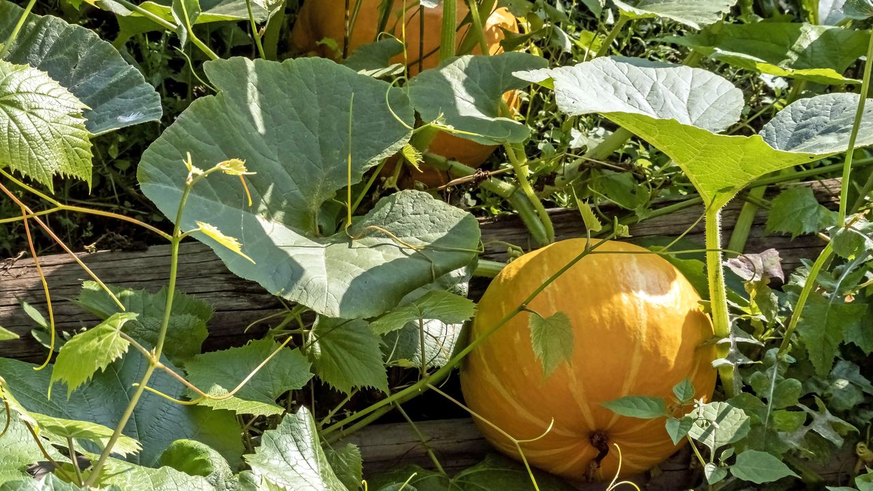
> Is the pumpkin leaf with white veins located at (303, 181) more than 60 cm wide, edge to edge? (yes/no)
no
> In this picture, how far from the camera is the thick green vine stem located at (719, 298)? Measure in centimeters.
136.1 cm
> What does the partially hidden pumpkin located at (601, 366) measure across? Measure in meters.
0.281 m
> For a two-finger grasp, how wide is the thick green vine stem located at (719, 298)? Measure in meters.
0.017 m
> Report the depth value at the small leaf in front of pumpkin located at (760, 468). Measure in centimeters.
122.4 cm
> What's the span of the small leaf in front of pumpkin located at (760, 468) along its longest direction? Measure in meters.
0.068 m
